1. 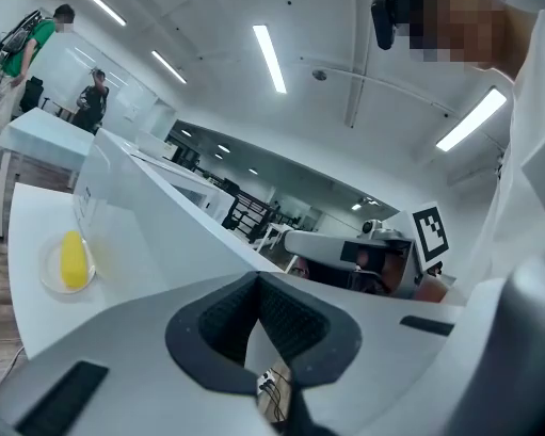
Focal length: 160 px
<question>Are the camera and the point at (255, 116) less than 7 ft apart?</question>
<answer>No.</answer>
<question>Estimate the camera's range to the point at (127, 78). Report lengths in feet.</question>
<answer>The distance from the camera to the point at (127, 78) is 7.4 ft.</answer>
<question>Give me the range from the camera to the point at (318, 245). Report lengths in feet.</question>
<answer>The camera is separated from the point at (318, 245) by 0.5 ft.</answer>
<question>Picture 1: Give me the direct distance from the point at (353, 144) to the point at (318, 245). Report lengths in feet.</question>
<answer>The straight-line distance between the point at (353, 144) and the point at (318, 245) is 12.1 ft.</answer>
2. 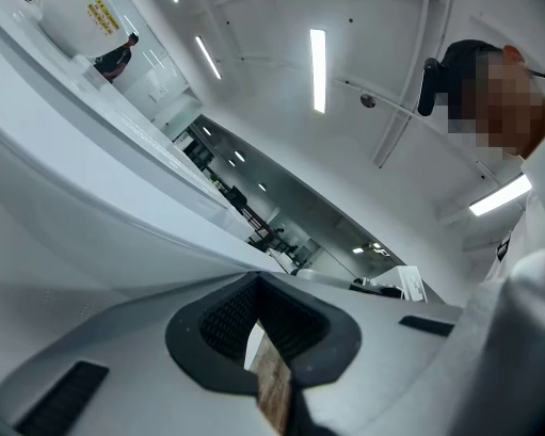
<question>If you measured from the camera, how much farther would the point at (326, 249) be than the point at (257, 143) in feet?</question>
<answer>Depth-wise, the point at (326, 249) exceeds the point at (257, 143) by 3.5 ft.</answer>
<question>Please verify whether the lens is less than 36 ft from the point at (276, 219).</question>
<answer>Yes.</answer>
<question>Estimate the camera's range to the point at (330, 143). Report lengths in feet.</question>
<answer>The point at (330, 143) sits 10.5 ft from the camera.</answer>
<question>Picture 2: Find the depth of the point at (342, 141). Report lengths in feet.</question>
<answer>The distance from the camera to the point at (342, 141) is 10.2 ft.</answer>
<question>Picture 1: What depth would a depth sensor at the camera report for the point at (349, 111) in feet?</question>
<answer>From where the picture was taken, the point at (349, 111) is about 8.5 ft away.</answer>
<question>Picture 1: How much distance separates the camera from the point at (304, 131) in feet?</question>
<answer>The z-distance from the camera to the point at (304, 131) is 10.8 ft.</answer>
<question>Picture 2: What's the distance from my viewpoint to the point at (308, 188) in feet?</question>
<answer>Relative to the camera, the point at (308, 188) sits at a depth of 10.8 ft.</answer>
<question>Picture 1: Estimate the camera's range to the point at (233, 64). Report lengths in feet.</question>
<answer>Seen from the camera, the point at (233, 64) lies at a depth of 8.9 ft.</answer>
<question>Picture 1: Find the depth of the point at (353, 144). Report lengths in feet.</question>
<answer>The camera's distance to the point at (353, 144) comes out to 10.0 ft.</answer>
